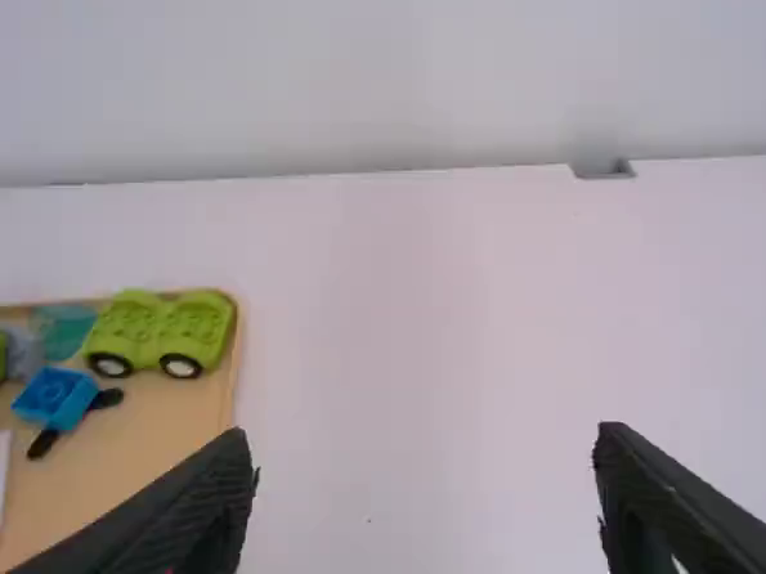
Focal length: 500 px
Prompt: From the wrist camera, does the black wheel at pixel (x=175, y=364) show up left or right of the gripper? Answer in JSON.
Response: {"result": "left"}

